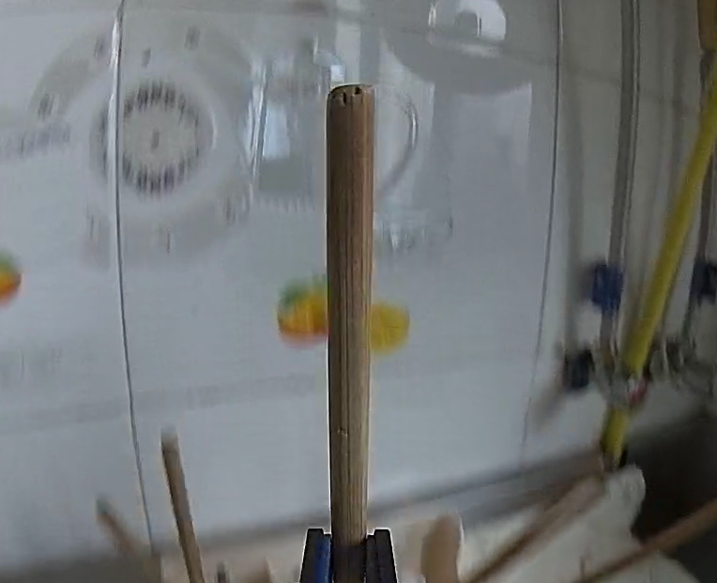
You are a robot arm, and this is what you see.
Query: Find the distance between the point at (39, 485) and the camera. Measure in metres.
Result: 0.319 metres
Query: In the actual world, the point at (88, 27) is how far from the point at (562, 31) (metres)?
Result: 0.358 metres
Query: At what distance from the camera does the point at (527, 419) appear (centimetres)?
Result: 49.6 centimetres
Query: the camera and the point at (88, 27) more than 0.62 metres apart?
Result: no
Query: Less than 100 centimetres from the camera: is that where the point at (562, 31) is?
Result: yes
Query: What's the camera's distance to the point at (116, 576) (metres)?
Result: 0.329 metres
